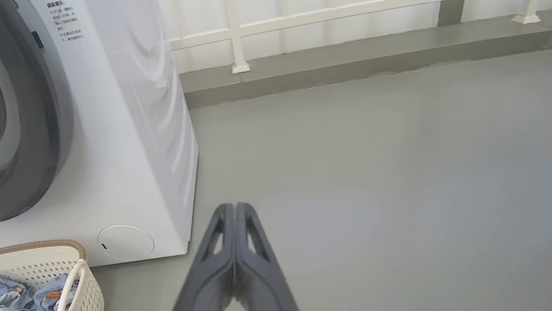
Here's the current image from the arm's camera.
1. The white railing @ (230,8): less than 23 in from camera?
No.
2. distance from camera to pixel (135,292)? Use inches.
It's 22.5 in away.
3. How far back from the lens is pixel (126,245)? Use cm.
Roughly 57.5 cm from the viewpoint.
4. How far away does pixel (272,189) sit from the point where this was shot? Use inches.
That's 31.1 in.
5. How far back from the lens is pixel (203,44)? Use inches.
Depth: 46.7 in.
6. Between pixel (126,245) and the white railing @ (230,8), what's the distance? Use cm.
Roughly 92.6 cm in a straight line.
